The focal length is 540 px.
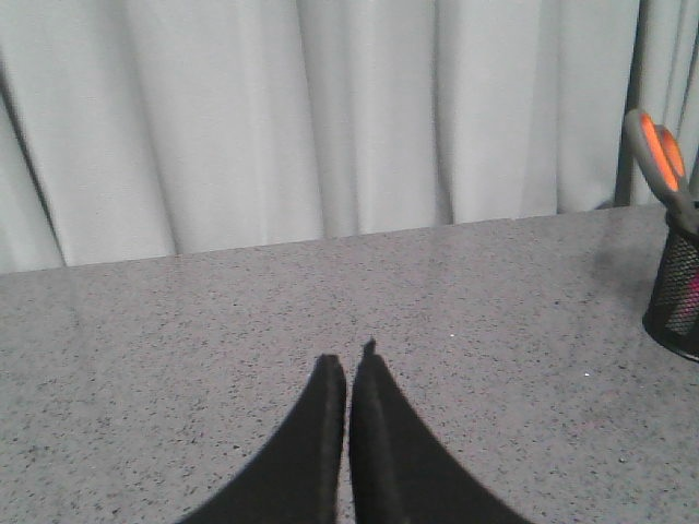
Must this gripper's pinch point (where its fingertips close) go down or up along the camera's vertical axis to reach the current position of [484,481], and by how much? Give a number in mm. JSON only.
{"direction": "down", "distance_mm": 105}

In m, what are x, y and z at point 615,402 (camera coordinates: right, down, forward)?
(0.178, 0.109, 0.365)

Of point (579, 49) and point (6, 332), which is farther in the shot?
point (579, 49)

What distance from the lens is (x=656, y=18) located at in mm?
587

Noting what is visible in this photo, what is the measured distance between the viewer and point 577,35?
0.594m

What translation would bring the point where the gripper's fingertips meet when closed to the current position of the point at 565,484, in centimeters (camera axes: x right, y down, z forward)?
(12.2, 10.5, 19.2)

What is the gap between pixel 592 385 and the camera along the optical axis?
38.0 centimetres

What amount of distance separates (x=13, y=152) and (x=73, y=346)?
7.59 inches

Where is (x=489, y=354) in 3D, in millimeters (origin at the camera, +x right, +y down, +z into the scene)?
(106, 87, 411)

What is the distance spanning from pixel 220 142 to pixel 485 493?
20.17 inches

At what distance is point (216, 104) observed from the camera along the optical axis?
1.719 ft

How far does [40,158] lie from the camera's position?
489 millimetres

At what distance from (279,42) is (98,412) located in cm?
32.8

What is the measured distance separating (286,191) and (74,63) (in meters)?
0.215

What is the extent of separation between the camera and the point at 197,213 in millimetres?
576

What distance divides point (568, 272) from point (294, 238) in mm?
279

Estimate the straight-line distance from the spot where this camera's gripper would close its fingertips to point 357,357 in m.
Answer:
0.298

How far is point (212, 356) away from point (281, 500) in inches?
14.46

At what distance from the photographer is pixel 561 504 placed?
296 millimetres

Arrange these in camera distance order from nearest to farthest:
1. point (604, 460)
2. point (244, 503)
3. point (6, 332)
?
1. point (244, 503)
2. point (604, 460)
3. point (6, 332)

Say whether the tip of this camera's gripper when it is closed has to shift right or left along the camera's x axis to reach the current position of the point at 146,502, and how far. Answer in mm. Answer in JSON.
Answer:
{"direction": "left", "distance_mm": 112}

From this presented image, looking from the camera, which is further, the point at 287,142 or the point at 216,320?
the point at 287,142

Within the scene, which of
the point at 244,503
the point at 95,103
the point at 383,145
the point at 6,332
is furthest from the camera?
the point at 383,145

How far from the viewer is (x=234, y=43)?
1.633 ft

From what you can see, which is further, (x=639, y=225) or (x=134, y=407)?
(x=639, y=225)

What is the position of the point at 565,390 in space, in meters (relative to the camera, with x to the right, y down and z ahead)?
(0.149, 0.104, 0.376)

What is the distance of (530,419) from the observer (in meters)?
0.352
